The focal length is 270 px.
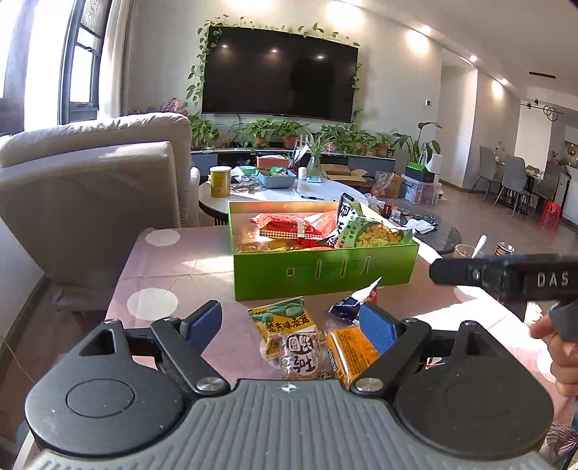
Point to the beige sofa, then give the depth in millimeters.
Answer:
(90, 195), 492 millimeters

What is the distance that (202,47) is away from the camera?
6.470 ft

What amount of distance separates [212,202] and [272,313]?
31.59 inches

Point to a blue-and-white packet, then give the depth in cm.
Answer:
[352,306], 31.6 cm

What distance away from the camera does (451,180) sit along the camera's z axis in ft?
12.606

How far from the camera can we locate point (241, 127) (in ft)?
8.130

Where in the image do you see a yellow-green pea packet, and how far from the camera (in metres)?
(284, 322), 0.292 metres

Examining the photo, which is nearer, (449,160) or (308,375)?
(308,375)

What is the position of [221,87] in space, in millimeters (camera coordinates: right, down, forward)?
(-635, -1475, 2228)

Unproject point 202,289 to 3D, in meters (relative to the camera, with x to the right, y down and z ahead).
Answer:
(-0.120, 0.065, 0.362)

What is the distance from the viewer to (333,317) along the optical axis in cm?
33.1

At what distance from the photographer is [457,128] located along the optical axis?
11.362ft

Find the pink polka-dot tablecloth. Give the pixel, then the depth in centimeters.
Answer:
(170, 268), 40.1 centimeters

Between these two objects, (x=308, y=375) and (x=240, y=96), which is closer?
(x=308, y=375)

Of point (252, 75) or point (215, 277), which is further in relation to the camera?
point (252, 75)

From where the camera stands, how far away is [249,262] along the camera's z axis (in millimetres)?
325

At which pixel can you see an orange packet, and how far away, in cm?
(352, 353), 23.4 cm

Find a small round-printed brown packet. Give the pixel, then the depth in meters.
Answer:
(302, 356), 0.238 meters

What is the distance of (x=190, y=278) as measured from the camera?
38.3 centimetres

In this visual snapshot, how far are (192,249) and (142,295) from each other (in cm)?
14.7

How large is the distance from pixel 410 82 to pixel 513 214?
2.567 m

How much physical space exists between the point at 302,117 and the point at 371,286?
2657 mm

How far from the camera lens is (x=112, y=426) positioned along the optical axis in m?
0.037
